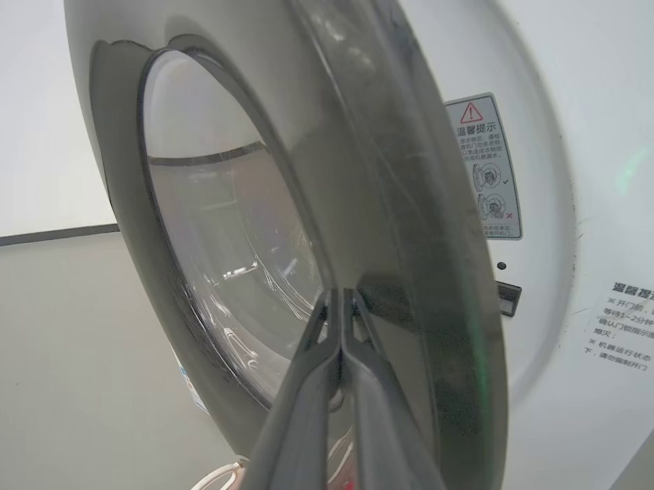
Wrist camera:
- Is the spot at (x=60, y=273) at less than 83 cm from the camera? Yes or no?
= no
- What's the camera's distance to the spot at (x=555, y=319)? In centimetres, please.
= 18.4
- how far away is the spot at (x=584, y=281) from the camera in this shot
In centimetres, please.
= 16.3
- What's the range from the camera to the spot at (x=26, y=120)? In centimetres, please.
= 110.2
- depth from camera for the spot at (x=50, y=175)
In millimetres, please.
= 1176
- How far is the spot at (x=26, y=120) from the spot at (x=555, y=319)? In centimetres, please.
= 155.5
